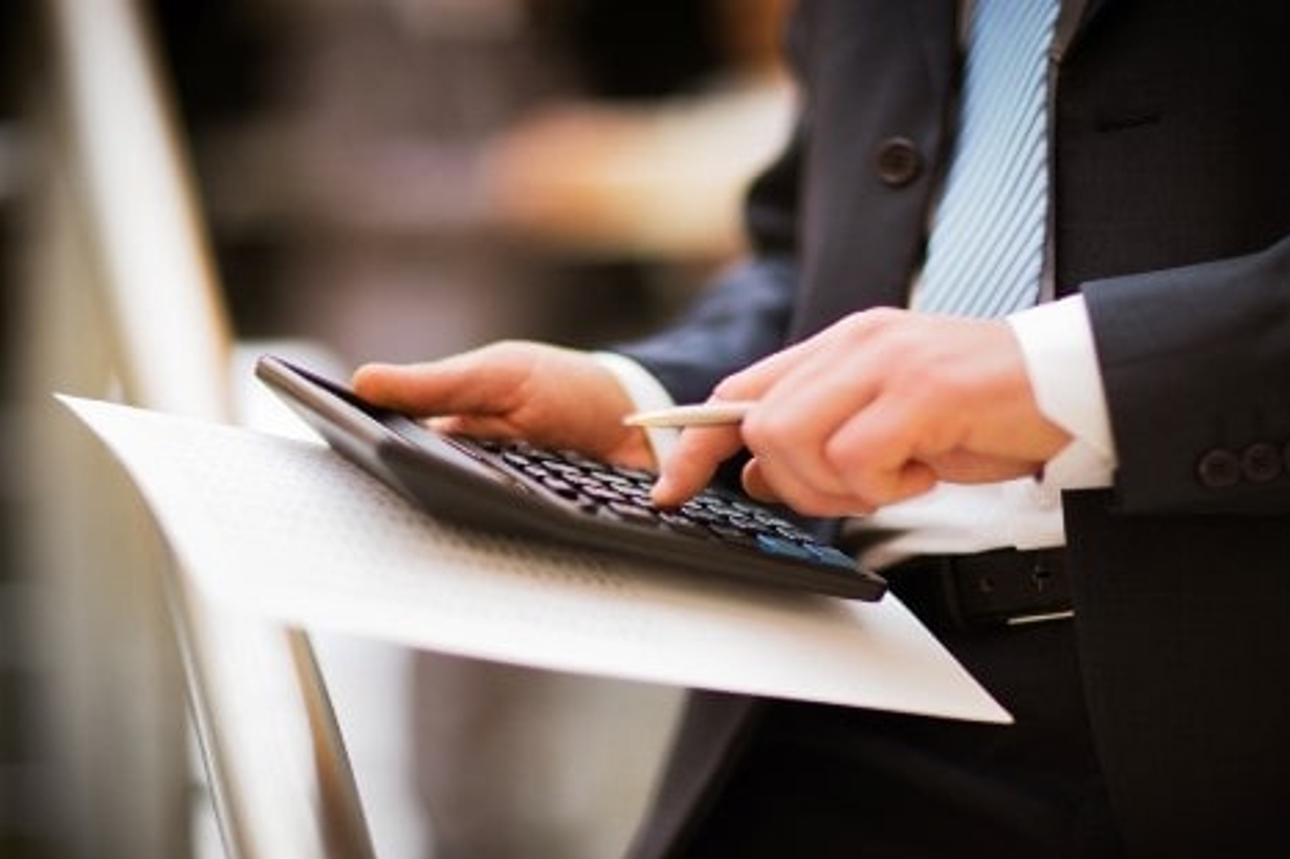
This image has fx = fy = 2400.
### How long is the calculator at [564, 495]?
It's about 210 mm long.

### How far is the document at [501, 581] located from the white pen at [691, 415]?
Best guess: 89 mm.

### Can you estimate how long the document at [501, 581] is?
It measures roughly 304 mm.

